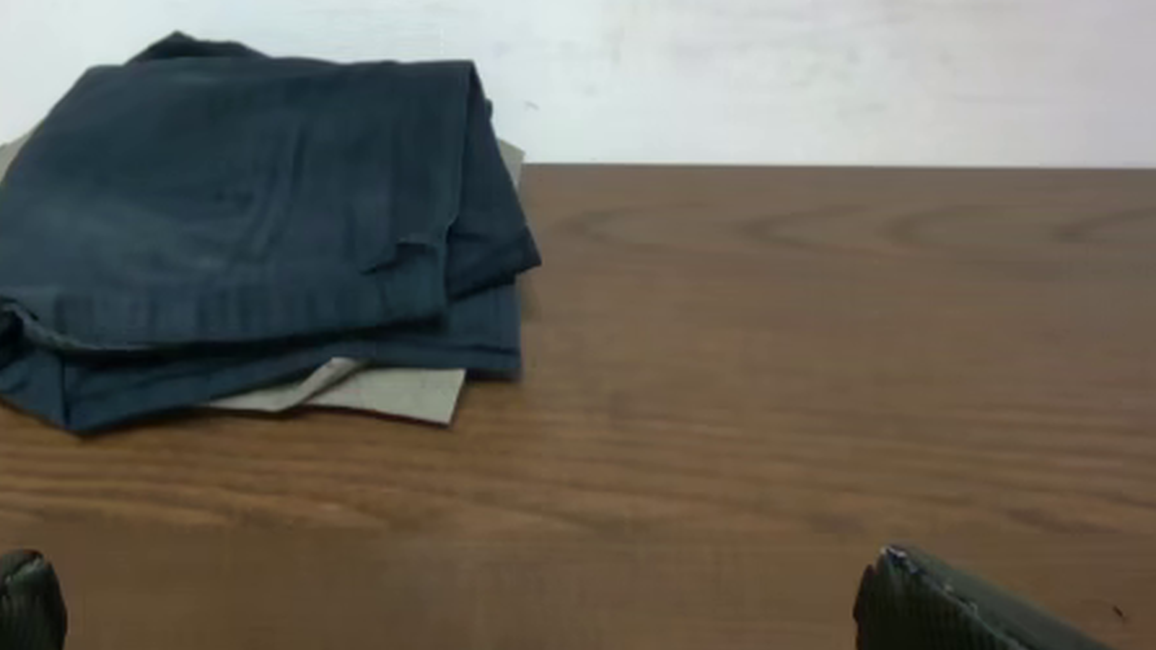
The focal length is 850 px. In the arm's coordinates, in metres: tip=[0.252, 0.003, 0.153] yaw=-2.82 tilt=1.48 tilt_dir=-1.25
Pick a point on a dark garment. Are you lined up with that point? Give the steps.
Dark garment: at (255, 221)
Where the gripper would land if it went straight down: below the picture
Gap right in the picture ≈ -0.096 m
Gap up in the picture ≈ 0.286 m
Picture right, in the arm's axes = (cos(yaw), sin(yaw)) = (cos(-2.82), sin(-2.82)) = (-0.949, -0.316)
Picture up, in the arm's axes = (-sin(yaw), cos(yaw)) = (0.316, -0.949)
Move = gap right · picture right + gap up · picture up = -0.096 · (-0.949, -0.316) + 0.286 · (0.316, -0.949) = (0.181, -0.241) m
New position = tip + move = (0.252, 0.003) + (0.181, -0.241) = (0.433, -0.238) m
Length of the move = √(0.181² + (-0.241)²) = 0.301 m
Lined up (within 0.02 m)? 0.301 ≥ 0.02, so no
